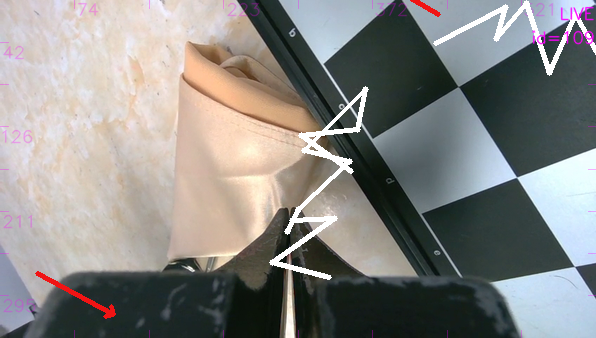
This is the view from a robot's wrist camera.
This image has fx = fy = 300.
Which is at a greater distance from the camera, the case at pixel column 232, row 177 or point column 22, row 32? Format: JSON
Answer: {"value": "point column 22, row 32"}
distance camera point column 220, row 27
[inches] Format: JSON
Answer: {"value_in": 6.4}
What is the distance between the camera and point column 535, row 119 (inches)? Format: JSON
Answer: {"value_in": 3.6}
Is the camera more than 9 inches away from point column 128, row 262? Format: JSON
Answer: {"value": true}
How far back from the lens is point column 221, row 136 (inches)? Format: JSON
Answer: {"value_in": 6.1}
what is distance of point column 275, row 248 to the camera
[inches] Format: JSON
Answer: {"value_in": 3.6}
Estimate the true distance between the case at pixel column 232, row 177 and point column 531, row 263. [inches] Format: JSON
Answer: {"value_in": 5.2}
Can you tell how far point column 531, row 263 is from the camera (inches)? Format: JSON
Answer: {"value_in": 4.2}
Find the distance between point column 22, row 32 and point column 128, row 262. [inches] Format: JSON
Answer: {"value_in": 9.5}
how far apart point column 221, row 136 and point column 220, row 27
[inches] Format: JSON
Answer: {"value_in": 2.4}
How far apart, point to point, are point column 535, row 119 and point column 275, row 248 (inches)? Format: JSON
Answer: {"value_in": 3.5}
